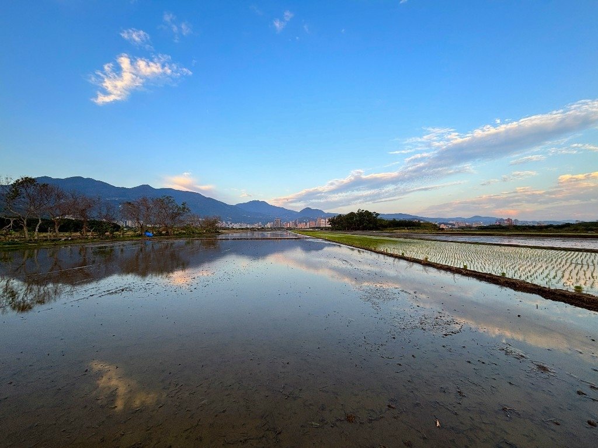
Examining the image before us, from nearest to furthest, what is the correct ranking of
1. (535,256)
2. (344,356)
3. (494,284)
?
(344,356) < (494,284) < (535,256)

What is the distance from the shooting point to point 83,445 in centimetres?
362

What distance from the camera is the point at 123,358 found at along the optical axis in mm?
6141

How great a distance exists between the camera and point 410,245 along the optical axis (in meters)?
37.5

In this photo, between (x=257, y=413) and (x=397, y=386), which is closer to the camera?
(x=257, y=413)

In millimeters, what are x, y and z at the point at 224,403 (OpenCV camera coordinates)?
(-1400, 3383, 4602)

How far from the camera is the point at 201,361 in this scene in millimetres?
6070

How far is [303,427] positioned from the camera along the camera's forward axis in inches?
159

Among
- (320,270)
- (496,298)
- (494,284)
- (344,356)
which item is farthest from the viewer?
(320,270)

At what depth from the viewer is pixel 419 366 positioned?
596 cm

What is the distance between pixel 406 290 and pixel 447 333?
18.2ft

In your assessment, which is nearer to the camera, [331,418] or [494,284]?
[331,418]

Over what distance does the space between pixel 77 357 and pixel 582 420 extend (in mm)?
10771

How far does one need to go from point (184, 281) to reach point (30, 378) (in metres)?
9.52

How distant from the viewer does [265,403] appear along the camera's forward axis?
4.60m

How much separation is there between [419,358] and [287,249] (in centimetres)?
3127

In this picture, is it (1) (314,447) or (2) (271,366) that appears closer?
(1) (314,447)

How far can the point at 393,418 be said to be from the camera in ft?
14.0

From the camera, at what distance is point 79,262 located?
845 inches

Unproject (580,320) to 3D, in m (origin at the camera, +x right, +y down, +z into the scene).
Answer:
(10.18, 3.48, 8.84)

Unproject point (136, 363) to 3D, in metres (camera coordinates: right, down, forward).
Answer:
(-3.94, 3.38, 5.95)

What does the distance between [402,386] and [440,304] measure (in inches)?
276

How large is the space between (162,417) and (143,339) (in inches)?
149
